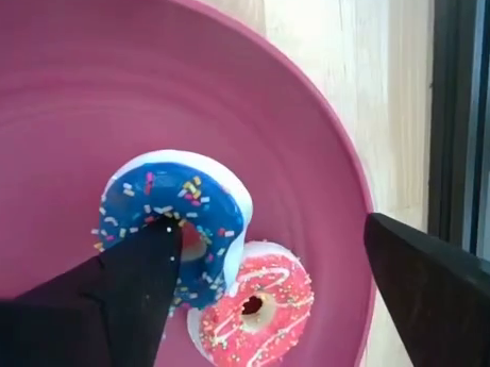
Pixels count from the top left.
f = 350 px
Query: how far do my fingers have to go to hit the large blue-iced donut at (174, 184), each way
1. 2.6 centimeters left / 2.2 centimeters up / 1.2 centimeters back
2. 2.6 centimeters right / 2.2 centimeters down / 1.2 centimeters back
3. 2.6 centimeters left / 2.2 centimeters down / 1.2 centimeters back
4. 2.6 centimeters right / 2.2 centimeters up / 1.2 centimeters back
Result: 1. 2.6 centimeters left / 2.2 centimeters up / 1.2 centimeters back
Query: how far do my fingers have to go to hit the pink-iced donut at (246, 330), each way
1. 0.7 centimeters left / 4.2 centimeters down / 0.3 centimeters forward
2. 0.7 centimeters left / 4.2 centimeters up / 0.3 centimeters forward
Result: 1. 0.7 centimeters left / 4.2 centimeters down / 0.3 centimeters forward
